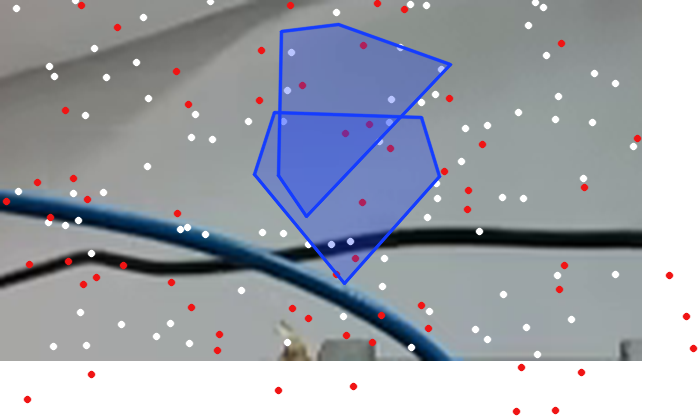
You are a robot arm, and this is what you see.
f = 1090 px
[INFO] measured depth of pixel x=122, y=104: 1.27 m.
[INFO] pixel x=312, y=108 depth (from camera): 1.28 m.
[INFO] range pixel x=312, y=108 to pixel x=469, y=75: 0.19 m.
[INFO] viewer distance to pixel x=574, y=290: 1.18 m.
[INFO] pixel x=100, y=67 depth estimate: 1.29 m.
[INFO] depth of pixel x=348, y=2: 1.35 m.
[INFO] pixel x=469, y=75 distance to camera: 1.31 m.
